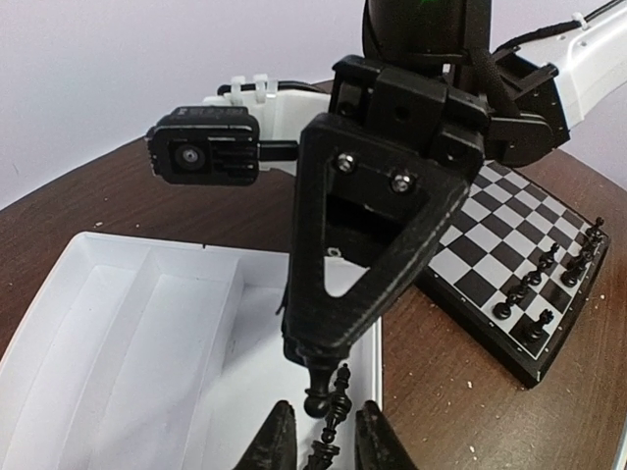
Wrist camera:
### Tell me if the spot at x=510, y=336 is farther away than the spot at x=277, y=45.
No.

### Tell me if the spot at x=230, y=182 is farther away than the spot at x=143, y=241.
No.

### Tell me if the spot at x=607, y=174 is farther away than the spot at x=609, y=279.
Yes.

